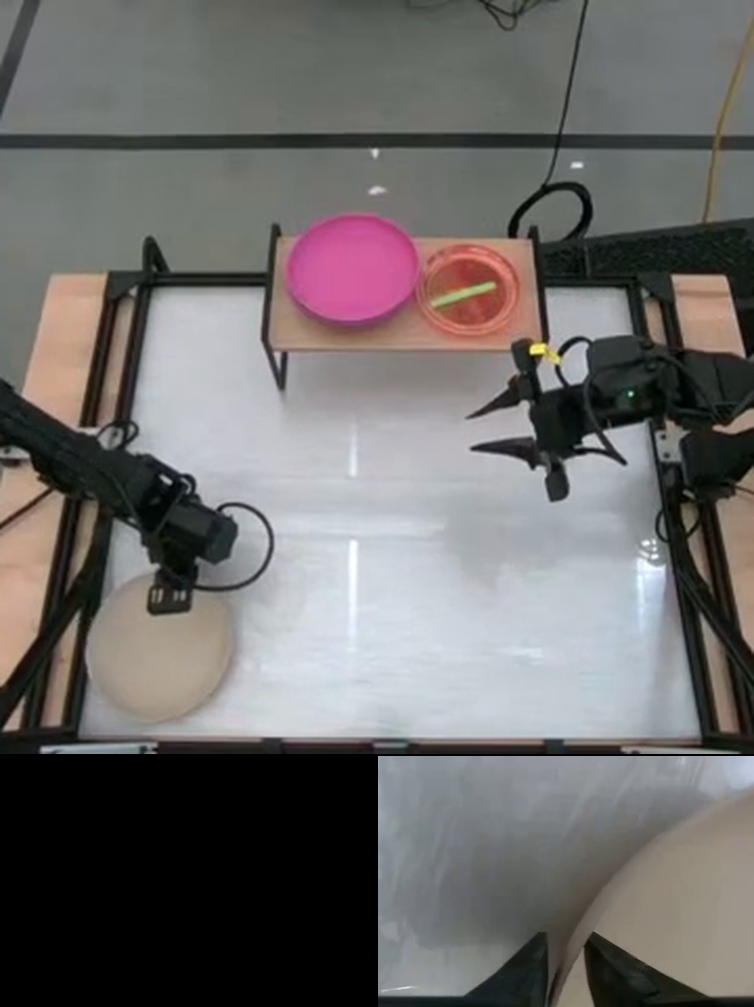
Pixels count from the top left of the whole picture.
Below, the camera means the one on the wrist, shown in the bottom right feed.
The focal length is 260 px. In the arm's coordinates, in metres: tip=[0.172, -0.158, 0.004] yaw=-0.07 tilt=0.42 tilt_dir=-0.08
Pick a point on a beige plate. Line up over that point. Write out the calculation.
Beige plate: pixel (700, 899)
Where the gripper would land: (562, 943)
Gap right in the picture ≈ 0.080 m
Gap up in the picture ≈ 0.009 m
Picture right, in the arm's axes = (cos(yaw), sin(yaw)) = (cos(-0.07), sin(-0.07)) = (0.998, -0.070)
Picture up, in the arm's axes = (-sin(yaw), cos(yaw)) = (0.070, 0.998)
Move = gap right × picture right + gap up × picture up = 0.080 × (0.998, -0.070) + 0.009 × (0.070, 0.998) = (0.080, 0.003) m
Target = tip + move = (0.172, -0.158) + (0.080, 0.003) = (0.252, -0.155) m
Length of the move = √(0.080² + 0.003²) = 0.080 m
Lined up to begin with (within 0.02 m)? 0.080 ≥ 0.02, so no
